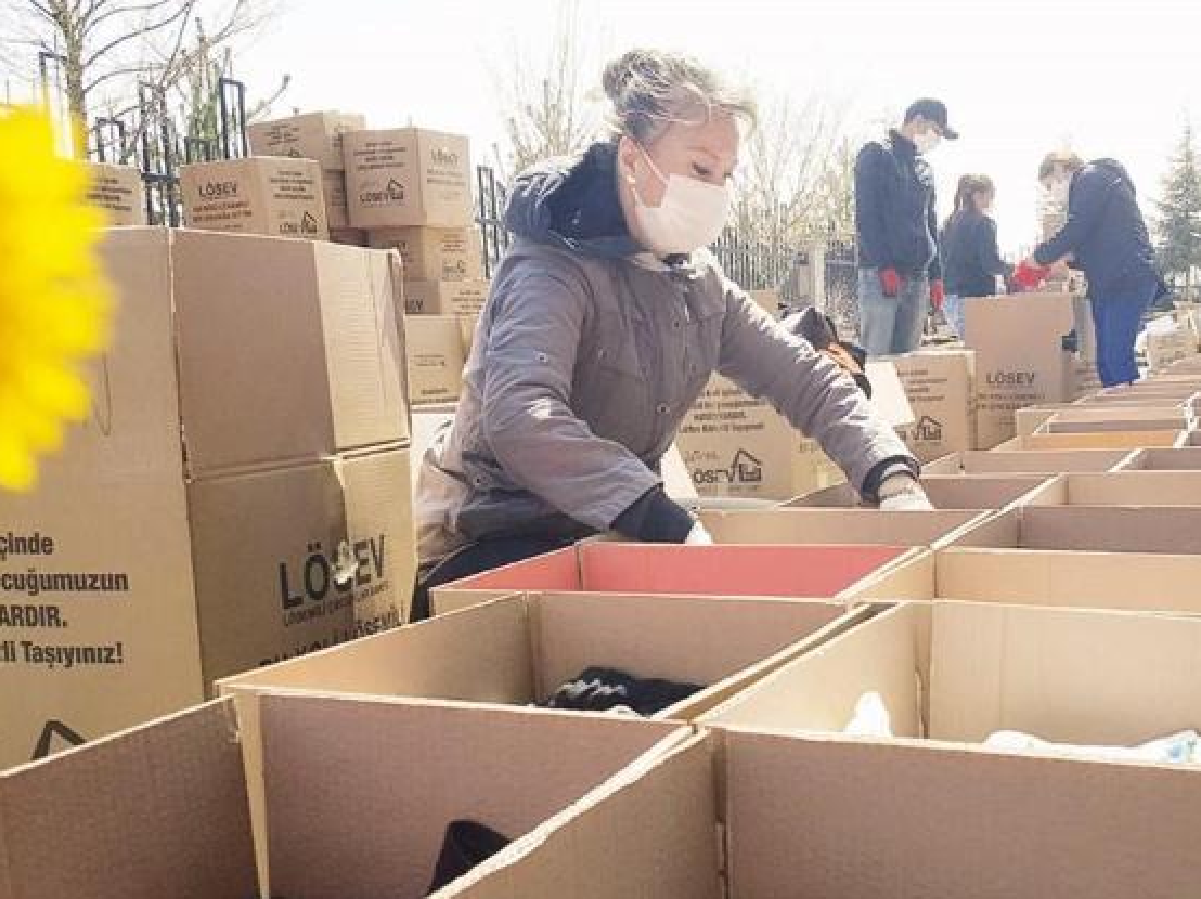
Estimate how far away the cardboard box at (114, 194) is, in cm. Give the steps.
Endpoints: (116, 164), (116, 226)
Real span ≈ 24.9 cm
Apparent span = 226 - 164 = 62 px
Focal length ≈ 1230 px
Distance = focal length · real span / apparent span = 1230 · 24.9 / 62 = 494.0 cm
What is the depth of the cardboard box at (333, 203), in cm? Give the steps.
Endpoints: (332, 169), (338, 230)
Real span ≈ 31.6 cm
Apparent span = √((338 - 332)² + (230 - 169)²) = 61 px
Distance = focal length · real span / apparent span = 1230 · 31.6 / 61 = 637.2 cm
